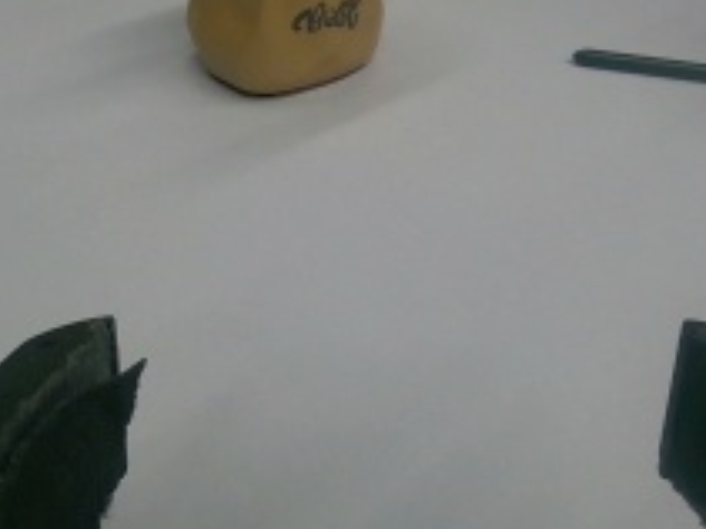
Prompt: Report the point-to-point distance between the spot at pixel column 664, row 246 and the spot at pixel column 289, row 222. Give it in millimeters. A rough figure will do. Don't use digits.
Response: one hundred thirty-six millimetres

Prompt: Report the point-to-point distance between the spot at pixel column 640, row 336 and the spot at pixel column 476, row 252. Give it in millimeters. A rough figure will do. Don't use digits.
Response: sixty millimetres

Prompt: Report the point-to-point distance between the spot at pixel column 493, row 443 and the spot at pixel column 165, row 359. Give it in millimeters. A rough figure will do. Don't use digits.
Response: ninety-seven millimetres

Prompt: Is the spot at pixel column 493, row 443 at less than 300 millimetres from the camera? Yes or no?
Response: yes

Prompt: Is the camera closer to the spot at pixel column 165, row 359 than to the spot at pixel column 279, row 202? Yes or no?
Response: yes

